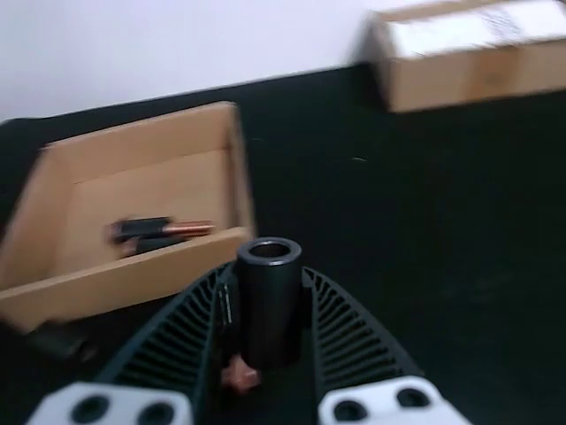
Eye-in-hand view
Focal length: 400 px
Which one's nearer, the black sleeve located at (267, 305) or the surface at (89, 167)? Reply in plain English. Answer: Looking at the black sleeve located at (267, 305) and the surface at (89, 167), the camera sits closer to the black sleeve located at (267, 305).
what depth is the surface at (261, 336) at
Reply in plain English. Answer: Relative to the camera, the surface at (261, 336) sits at a depth of 12.4 cm.
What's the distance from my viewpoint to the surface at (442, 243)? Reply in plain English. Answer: The surface at (442, 243) is at a depth of 25.5 cm.
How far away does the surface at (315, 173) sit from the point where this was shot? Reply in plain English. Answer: Relative to the camera, the surface at (315, 173) sits at a depth of 32.8 cm.
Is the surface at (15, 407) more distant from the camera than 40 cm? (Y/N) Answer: N.
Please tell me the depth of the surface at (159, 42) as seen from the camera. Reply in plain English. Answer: The z-distance from the camera to the surface at (159, 42) is 40.8 cm.
